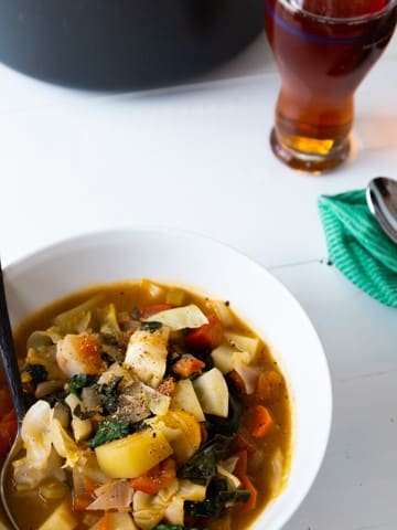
How far back from the lens is the diced tomato located at column 156, row 477?
A: 112.9 cm
B: 25.2 cm
C: 41.6 cm
D: 68.5 cm
-> D
Depth of the chopped cabbage located at column 38, row 434 from the viewer?
A: 70.7 cm
B: 129.9 cm
-> A
Figure out whether the glass foot located at column 310, row 152 or the carrot slice located at column 188, row 366 is nearer the camera.
A: the carrot slice
B: the glass foot
-> A
So how far away from us is the surface at column 384, row 261 in this picture?
A: 42.6 cm
B: 81.4 cm
C: 22.3 cm
-> B
how far away is the surface at column 268, row 340 from the camera in this shot
A: 76.5 cm
B: 42.2 cm
C: 138.8 cm
D: 23.3 cm
-> A
